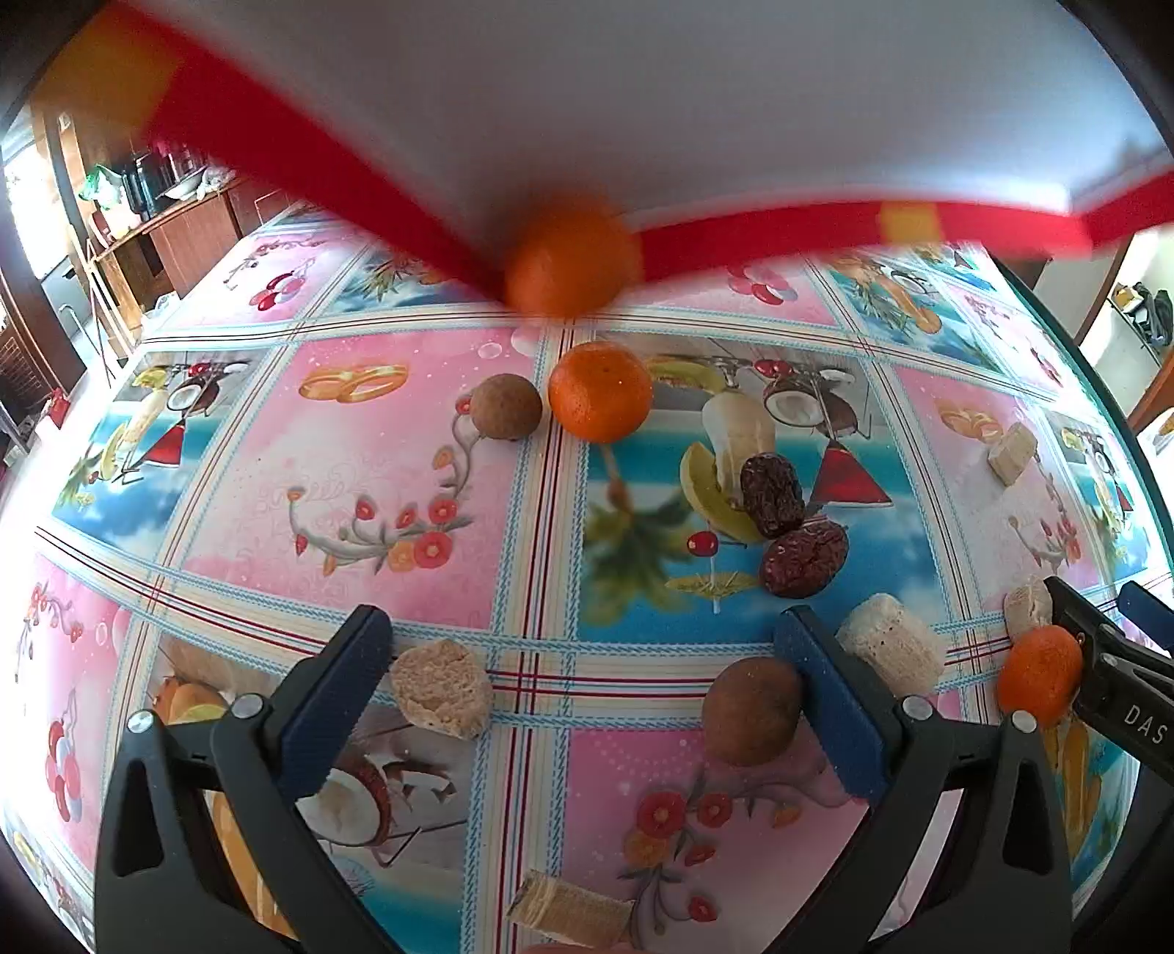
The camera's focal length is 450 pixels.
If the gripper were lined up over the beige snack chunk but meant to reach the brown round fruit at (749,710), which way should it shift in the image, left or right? right
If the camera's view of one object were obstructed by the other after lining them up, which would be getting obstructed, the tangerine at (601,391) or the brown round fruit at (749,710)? the tangerine
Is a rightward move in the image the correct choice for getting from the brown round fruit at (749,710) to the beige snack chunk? no
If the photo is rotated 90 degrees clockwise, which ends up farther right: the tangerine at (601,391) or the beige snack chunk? the tangerine
